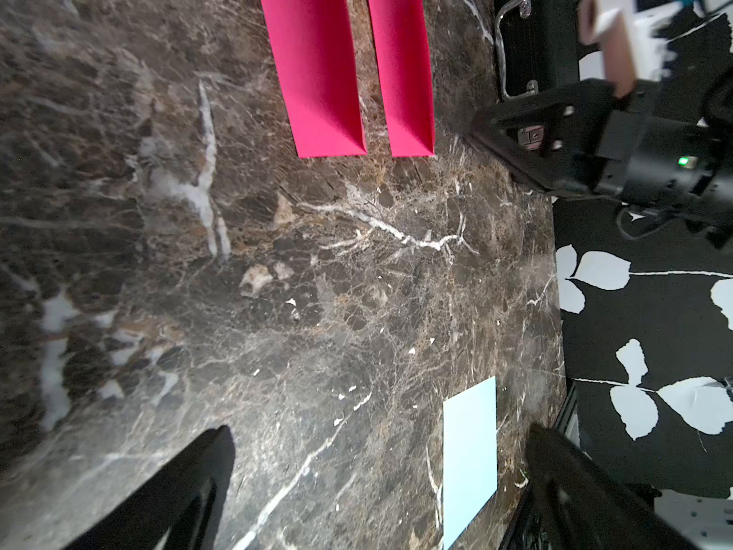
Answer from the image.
Compare the depth of point column 239, row 83 and point column 134, row 133. Which is farther? Answer: point column 239, row 83
what depth is point column 174, row 483 at
Report lengths in metres. Answer: 0.073
Between point column 412, row 42 and point column 139, row 292, what's closest to the camera? Answer: point column 139, row 292
What's the spatial distance between point column 412, row 42 and point column 697, row 140? Report lengths in metres. Answer: 0.200
Hey, which is nearer the camera, point column 520, row 415 or point column 697, row 140? Answer: point column 697, row 140
How far is it from point column 174, row 483 over to point column 520, row 415? Report lengths in metres. Answer: 0.442
